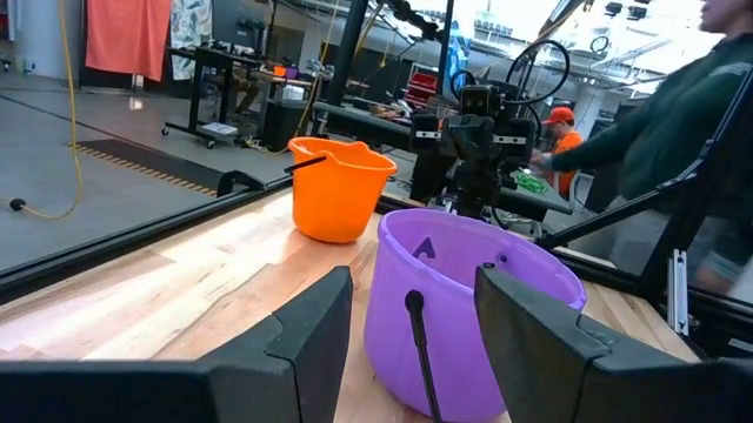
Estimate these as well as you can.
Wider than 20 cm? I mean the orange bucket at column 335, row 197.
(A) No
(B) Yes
A
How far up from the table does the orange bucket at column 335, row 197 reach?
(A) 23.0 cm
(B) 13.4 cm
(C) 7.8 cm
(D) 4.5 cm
B
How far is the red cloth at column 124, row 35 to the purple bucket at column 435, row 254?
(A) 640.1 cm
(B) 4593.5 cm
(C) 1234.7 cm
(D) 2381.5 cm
A
